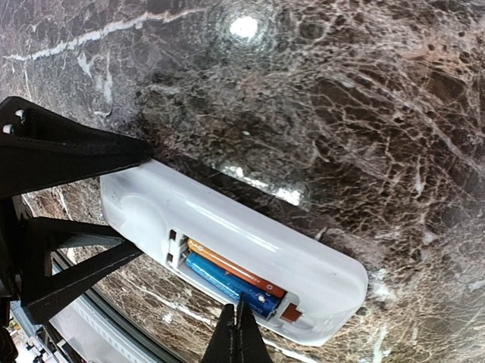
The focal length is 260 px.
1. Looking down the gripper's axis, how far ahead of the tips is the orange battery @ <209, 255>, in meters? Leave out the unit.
0.015
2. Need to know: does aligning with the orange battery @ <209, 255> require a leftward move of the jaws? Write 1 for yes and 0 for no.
1
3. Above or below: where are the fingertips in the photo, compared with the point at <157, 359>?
above
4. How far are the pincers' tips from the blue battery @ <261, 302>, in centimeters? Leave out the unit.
1.1
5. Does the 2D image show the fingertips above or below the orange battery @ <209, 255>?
below
